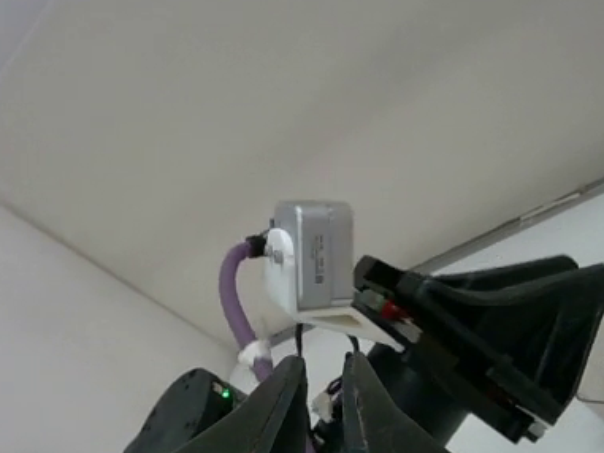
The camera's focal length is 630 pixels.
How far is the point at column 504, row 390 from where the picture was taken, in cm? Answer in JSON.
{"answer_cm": 28}
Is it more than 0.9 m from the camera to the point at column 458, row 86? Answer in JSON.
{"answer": false}
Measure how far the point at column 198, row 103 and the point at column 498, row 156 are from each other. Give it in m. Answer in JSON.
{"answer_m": 0.37}
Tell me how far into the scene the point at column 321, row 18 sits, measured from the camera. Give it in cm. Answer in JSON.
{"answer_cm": 68}
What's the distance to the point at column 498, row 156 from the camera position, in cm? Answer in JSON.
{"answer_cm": 74}
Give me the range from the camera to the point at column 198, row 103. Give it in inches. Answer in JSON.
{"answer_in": 31}
